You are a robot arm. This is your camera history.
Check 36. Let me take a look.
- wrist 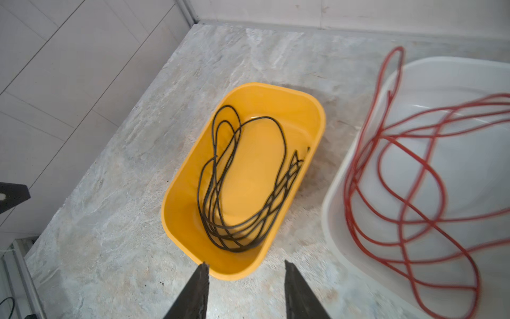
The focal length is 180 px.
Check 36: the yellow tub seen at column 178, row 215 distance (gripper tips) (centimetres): 20.7
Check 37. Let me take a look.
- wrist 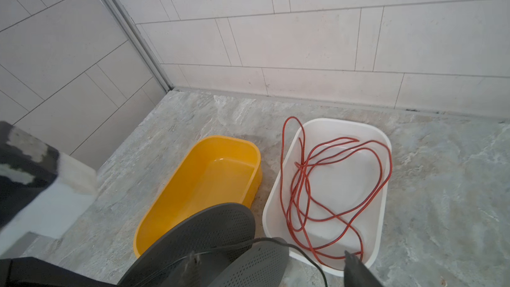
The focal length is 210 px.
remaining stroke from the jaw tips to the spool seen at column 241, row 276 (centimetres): 6.0
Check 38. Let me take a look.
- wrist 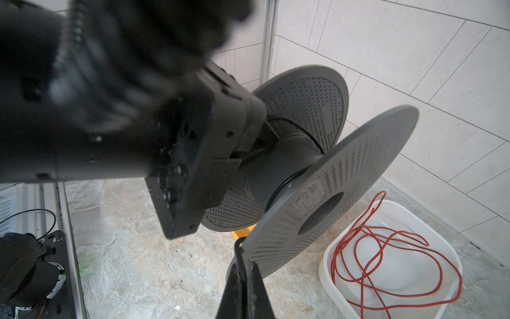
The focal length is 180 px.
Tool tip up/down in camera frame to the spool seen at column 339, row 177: up
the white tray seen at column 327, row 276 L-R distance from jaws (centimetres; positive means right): 14.0
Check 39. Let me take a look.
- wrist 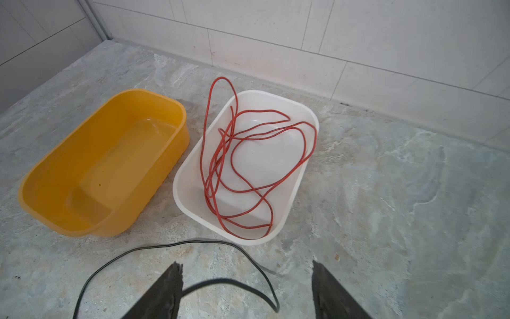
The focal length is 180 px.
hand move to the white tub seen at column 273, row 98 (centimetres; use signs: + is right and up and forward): (5.5, 5.2, 28.6)
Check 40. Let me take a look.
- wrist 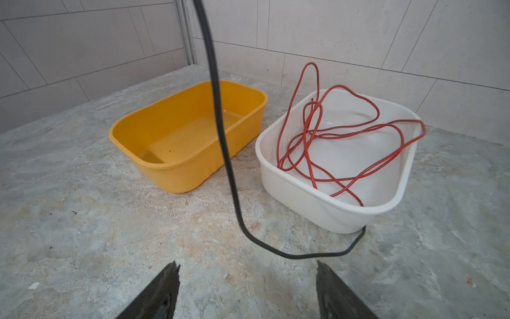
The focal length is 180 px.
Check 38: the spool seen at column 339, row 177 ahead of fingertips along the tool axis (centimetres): 3.7
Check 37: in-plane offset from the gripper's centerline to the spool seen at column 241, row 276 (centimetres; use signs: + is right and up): (-2.4, -9.6)
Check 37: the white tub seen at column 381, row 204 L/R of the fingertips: right
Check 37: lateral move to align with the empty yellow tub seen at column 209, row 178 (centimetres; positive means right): -13.0
